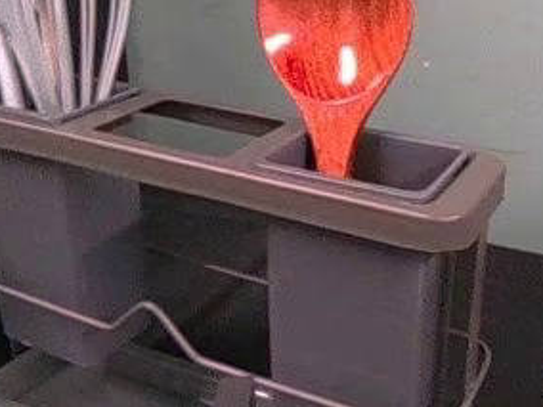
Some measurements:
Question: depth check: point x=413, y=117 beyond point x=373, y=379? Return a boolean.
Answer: True

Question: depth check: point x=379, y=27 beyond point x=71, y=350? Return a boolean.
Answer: False

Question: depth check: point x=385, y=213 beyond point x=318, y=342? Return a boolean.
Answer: False

